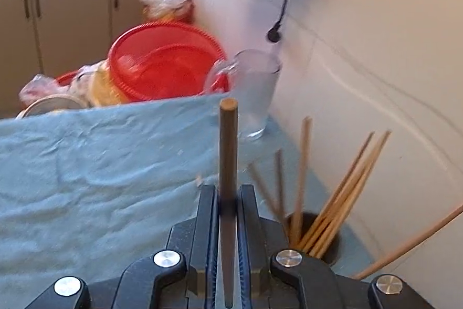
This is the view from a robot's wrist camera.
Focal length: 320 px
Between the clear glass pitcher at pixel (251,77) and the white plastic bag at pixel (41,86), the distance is 27.2 inches.
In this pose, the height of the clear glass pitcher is 5.7 inches.
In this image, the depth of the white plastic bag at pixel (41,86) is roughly 34.0 inches.
